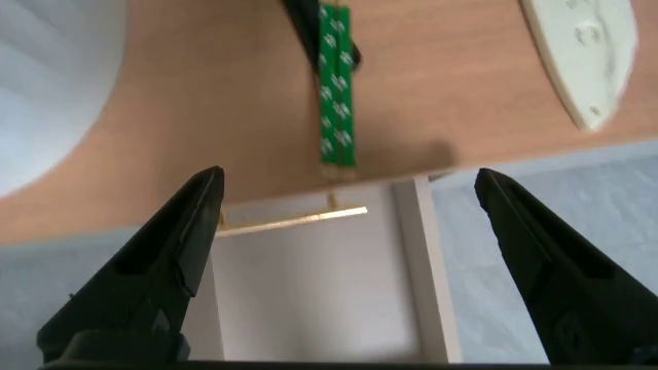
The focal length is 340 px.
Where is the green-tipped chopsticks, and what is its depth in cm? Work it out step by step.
Position in the image: (336, 87)
Opposite edges: (320, 85), (352, 85)
Size in the image = 352 − 320 = 32 px
Real size ≈ 1.5 cm
Distance = focal length × real size / size in the image = 340 × 1.5 / 32 = 15.9 cm
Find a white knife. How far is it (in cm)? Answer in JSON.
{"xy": [581, 46], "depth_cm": 15.8}
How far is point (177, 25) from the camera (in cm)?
15.9
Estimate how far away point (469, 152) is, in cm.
15.3
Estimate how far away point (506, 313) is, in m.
0.91
